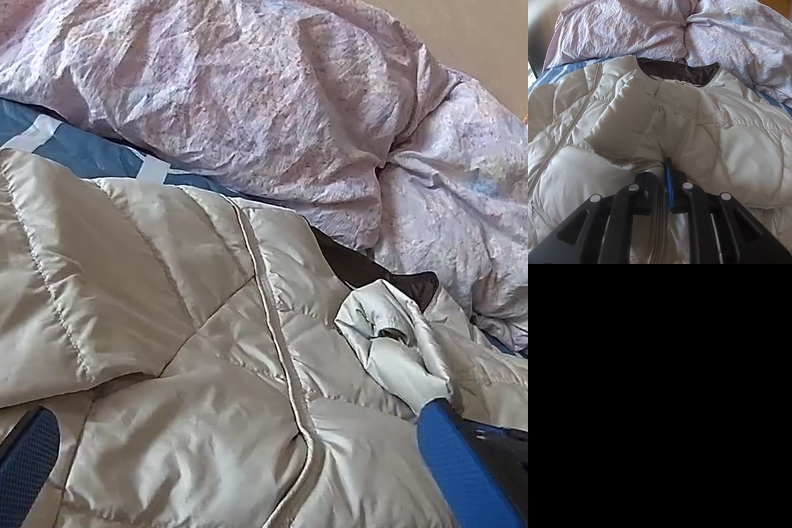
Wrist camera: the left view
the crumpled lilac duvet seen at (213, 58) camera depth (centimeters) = 42.6
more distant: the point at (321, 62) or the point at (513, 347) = point at (513, 347)
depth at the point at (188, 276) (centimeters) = 28.5
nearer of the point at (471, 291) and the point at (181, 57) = point at (181, 57)
